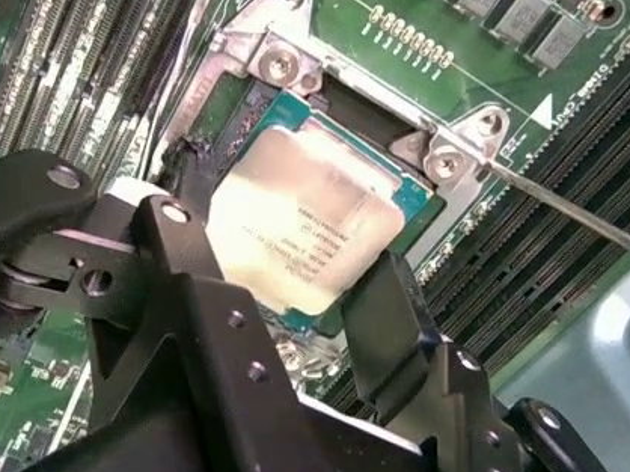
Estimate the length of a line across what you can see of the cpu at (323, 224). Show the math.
Real span ≈ 4.3 cm
Edges: (238, 158), (370, 261)
Apparent span = √((370 − 238)² + (261 − 158)²) = 167 px
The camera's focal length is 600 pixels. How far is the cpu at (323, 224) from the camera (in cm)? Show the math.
Depth = focal length × real span ÷ apparent span = 600 × 4.3 ÷ 167 = 15.4 cm
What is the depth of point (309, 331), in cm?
17.2
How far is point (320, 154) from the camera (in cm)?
13.8
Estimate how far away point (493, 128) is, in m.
0.142
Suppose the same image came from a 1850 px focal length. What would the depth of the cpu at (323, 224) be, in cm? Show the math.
Depth = focal length × real span ÷ apparent span = 1850 × 4.3 ÷ 167 = 47.6 cm
